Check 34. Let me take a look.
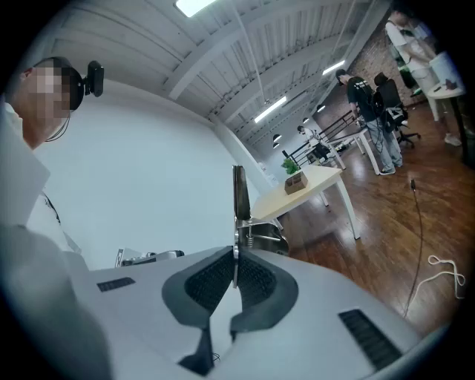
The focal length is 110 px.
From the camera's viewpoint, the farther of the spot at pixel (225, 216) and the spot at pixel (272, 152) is the spot at pixel (272, 152).
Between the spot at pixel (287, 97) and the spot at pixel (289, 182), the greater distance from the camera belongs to the spot at pixel (287, 97).
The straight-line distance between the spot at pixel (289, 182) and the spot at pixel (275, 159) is 16 feet.
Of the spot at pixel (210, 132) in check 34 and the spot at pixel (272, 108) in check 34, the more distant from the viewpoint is the spot at pixel (272, 108) in check 34.
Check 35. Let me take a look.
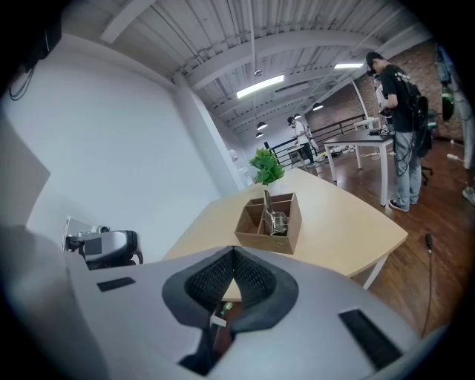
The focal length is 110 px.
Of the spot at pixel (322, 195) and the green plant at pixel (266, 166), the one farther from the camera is the green plant at pixel (266, 166).
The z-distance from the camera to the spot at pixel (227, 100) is 10 feet.
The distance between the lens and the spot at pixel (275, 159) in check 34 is 18 feet.
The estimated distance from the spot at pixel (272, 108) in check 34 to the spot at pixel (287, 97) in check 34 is 5 feet.
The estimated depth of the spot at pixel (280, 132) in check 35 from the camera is 16 feet.
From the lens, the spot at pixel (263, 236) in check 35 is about 1 foot away.
